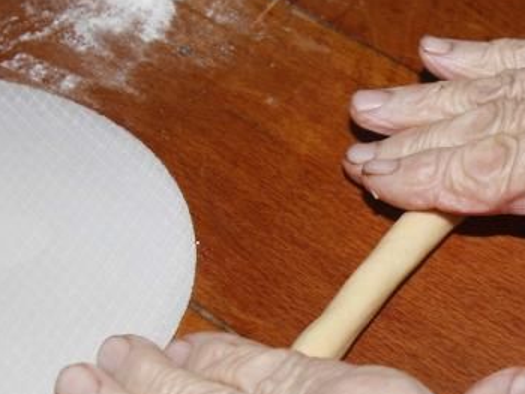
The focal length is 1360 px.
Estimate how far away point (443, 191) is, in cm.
40.6
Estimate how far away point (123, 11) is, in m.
0.470
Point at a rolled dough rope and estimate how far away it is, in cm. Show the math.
Location: (374, 283)
Edges: (309, 355), (438, 213)
Span in pixels = √((438 - 309)² + (355 - 213)²) = 192 px
True span ≈ 5.6 cm
Distance from the camera = focal length · true span / span in pixels = 1360 · 5.6 / 192 = 39.7 cm
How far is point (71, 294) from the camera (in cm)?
40.3
